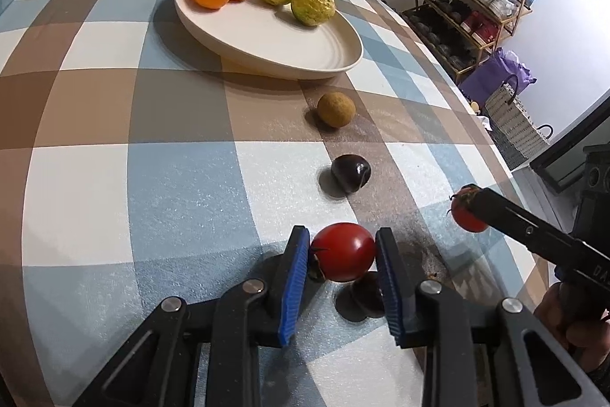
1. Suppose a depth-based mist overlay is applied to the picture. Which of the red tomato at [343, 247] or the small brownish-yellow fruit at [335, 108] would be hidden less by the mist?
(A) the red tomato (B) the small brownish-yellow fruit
(A)
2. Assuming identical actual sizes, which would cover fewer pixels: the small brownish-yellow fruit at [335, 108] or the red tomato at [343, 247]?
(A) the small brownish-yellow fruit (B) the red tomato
(A)
